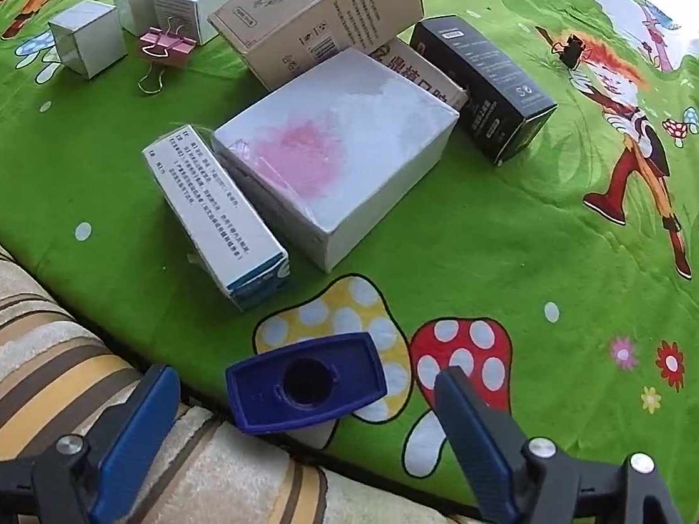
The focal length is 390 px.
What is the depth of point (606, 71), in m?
0.249
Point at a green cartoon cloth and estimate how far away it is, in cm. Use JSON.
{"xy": [588, 276], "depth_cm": 16.5}
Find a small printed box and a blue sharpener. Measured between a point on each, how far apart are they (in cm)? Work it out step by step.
Small printed box: pixel (87, 35), depth ~ 17.8 cm
Blue sharpener: pixel (306, 382), depth ~ 12.2 cm
Gap in the image plane ~ 22.4 cm
Depth gap = 17.8 - 12.2 = 5.6 cm
Distance = sqrt(gap in the image plane**2 + depth gap**2) = sqrt(22.4**2 + 5.6**2) = 23.1 cm
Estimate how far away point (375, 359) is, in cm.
12.2
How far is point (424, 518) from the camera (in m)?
0.114
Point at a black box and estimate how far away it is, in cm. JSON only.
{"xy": [508, 109], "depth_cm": 15.9}
